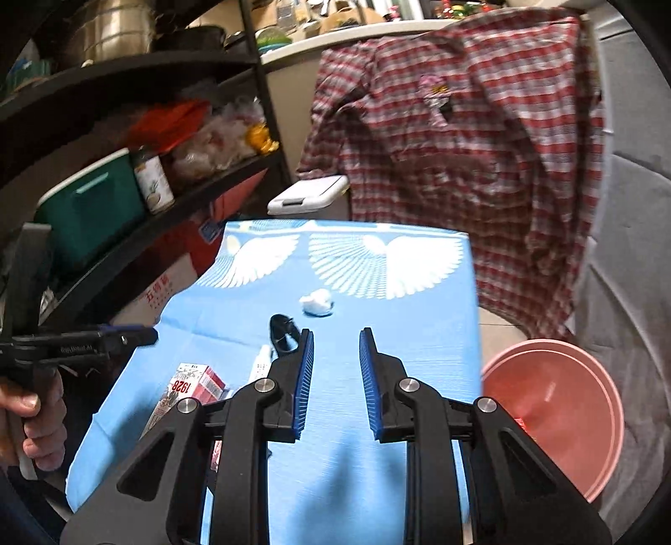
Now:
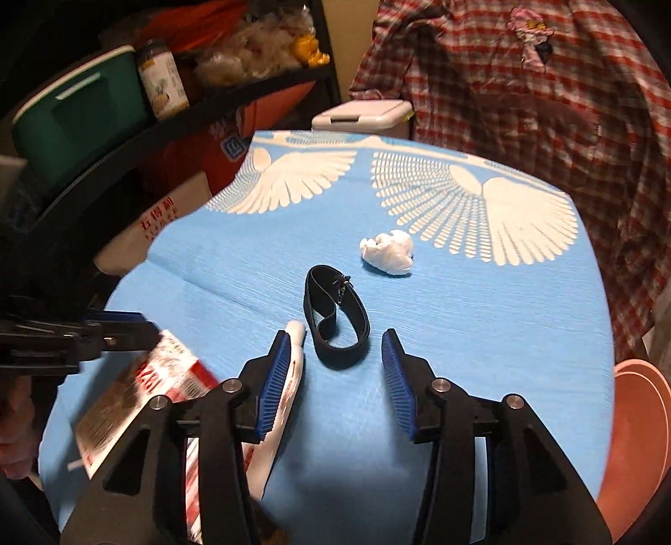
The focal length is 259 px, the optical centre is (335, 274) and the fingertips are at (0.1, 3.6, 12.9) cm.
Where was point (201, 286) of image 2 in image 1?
[205, 335]
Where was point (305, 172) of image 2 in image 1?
[265, 254]
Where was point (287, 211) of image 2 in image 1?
[255, 284]
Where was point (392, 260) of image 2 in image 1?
[318, 307]
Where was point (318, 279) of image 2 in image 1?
[277, 321]
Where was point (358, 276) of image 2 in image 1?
[300, 319]
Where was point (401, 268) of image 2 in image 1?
[325, 310]
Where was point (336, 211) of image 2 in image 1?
[285, 281]
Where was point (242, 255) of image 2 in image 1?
[228, 313]
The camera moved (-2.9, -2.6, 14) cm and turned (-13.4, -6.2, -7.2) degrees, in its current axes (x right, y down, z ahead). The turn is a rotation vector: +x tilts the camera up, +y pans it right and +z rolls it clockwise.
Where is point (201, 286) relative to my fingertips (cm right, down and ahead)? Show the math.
Match in image 1: (205, 335)
Lens distortion: too large to triangulate
Estimated depth ≈ 21.4 cm
Right of the camera ≈ -12.3 cm
Down from the camera ≈ 1.1 cm
Offset = (right, down, depth) - fingertips = (-12.3, 1.1, 21.4) - (0.1, 3.6, 12.9) = (-12.4, -2.5, 8.5) cm
If I closed now, would that point be between the fingertips? no
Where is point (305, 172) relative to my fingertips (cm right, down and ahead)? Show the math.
Match in image 1: (265, 254)
Lens distortion: too large to triangulate
Estimated depth ≈ 32.1 cm
Right of the camera ≈ -3.9 cm
Down from the camera ≈ -13.5 cm
Offset = (right, down, depth) - fingertips = (-3.9, -13.5, 32.1) - (0.1, 3.6, 12.9) = (-4.0, -17.1, 19.2) cm
If I closed now, would that point be between the fingertips? no
